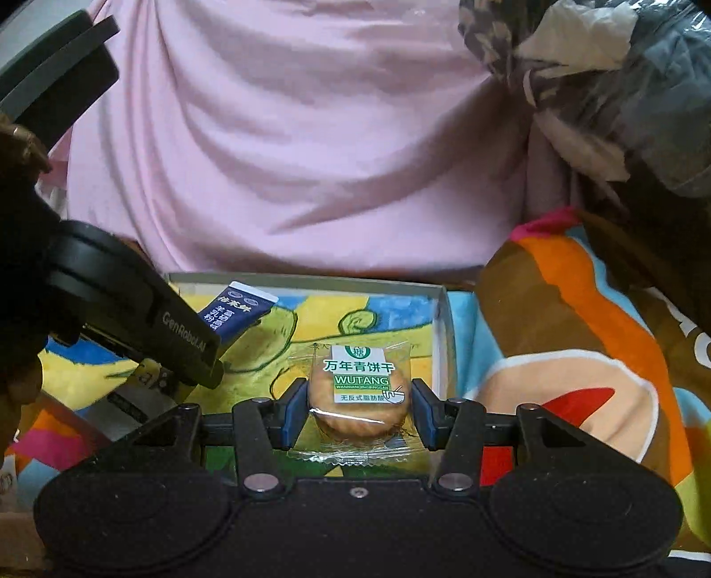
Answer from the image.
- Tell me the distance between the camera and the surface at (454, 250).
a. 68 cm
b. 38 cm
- b
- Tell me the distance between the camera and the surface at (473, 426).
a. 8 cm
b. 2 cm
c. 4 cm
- a
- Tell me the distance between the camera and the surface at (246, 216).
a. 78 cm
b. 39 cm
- b
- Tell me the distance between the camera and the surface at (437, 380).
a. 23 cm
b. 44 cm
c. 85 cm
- a
